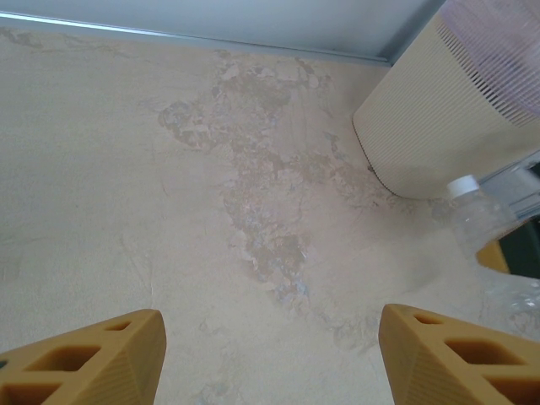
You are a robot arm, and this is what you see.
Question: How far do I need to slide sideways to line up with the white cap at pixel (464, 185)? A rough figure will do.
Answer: Approximately 24 centimetres right.

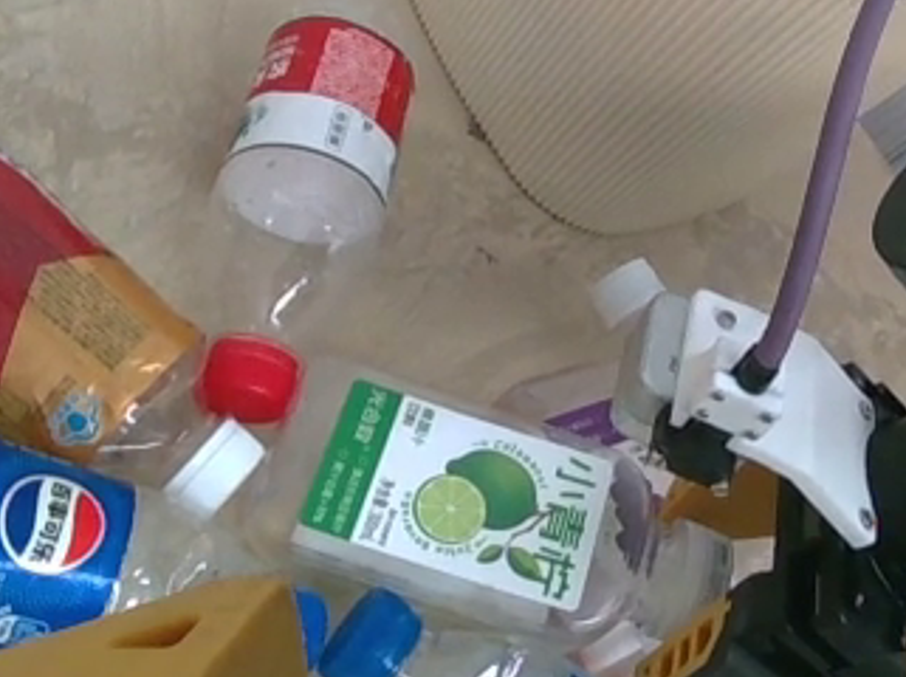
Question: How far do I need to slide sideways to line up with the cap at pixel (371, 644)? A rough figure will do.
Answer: Approximately 7 centimetres left.

